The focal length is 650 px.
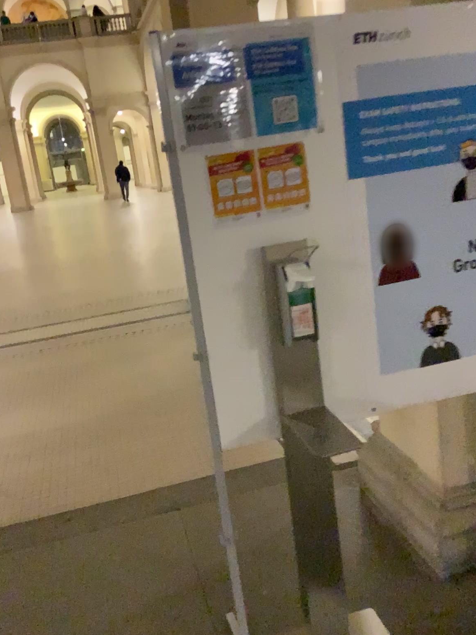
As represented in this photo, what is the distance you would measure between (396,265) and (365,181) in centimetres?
27

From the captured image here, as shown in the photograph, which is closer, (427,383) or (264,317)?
(264,317)

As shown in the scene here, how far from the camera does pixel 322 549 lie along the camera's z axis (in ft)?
8.86

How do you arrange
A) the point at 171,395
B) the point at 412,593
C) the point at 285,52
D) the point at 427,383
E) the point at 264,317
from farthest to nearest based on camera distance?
the point at 171,395 → the point at 412,593 → the point at 427,383 → the point at 264,317 → the point at 285,52

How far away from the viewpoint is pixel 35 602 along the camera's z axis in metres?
2.58

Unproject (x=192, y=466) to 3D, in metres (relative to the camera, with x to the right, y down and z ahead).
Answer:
(-0.24, 0.79, 3.52)

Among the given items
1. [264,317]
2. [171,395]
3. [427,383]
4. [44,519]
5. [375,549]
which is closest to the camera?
[264,317]

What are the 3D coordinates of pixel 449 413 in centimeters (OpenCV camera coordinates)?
(78, 36, 244)

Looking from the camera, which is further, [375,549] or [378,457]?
[378,457]

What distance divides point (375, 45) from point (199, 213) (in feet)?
2.25

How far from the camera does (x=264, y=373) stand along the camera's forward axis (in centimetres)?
198

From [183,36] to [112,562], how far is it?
6.87ft

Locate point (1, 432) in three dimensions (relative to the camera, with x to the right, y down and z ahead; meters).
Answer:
(-1.54, 0.75, 4.28)

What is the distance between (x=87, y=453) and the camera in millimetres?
3813

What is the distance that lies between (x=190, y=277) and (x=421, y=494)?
1.33 metres

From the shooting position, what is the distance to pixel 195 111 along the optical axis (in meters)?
1.73

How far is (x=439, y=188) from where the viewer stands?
1954 mm

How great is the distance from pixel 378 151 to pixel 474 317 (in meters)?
0.63

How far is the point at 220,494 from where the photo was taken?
207cm

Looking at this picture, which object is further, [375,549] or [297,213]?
[375,549]

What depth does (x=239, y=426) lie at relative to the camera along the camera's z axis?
1.97m

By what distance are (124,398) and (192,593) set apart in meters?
2.29

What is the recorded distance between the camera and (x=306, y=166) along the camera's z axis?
185cm
